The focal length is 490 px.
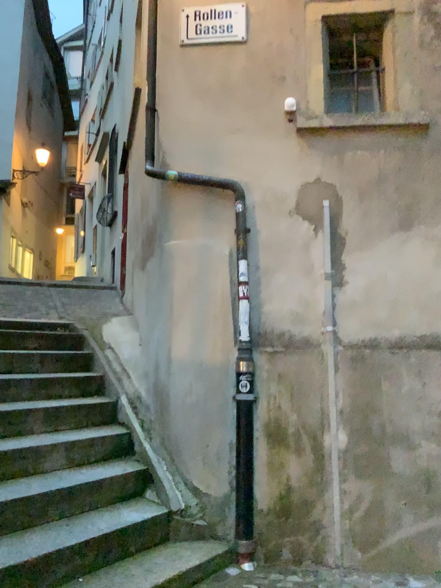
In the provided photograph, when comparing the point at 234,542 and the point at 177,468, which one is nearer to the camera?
the point at 234,542

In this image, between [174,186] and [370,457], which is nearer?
[370,457]

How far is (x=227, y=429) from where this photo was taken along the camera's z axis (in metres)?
3.07

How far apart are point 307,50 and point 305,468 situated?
9.46 feet

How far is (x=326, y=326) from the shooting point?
3.18m

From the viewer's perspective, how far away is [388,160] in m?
3.39

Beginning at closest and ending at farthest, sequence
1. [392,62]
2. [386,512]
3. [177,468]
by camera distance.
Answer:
[386,512]
[177,468]
[392,62]

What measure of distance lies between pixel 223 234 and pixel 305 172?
2.40ft

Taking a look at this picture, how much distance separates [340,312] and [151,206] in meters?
1.61

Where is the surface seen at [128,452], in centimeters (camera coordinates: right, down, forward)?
(-64, 116, 344)

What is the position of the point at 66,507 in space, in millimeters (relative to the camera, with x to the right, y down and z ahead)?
(-865, 1243, 2762)

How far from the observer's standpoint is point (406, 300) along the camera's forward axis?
3199 mm

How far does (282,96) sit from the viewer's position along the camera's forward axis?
3.54m

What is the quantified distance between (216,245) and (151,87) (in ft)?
4.51

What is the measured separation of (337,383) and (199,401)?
0.89 meters

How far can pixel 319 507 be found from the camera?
292 centimetres

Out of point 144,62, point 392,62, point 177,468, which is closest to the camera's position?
point 177,468

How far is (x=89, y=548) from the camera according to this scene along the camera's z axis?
2.50m

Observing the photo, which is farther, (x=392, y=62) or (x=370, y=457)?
(x=392, y=62)

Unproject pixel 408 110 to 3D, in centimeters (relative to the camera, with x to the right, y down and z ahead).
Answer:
(134, -125, 345)

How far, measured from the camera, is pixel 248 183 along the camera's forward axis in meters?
3.47

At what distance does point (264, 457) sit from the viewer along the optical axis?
3.03m

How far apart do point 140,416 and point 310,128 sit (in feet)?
8.04
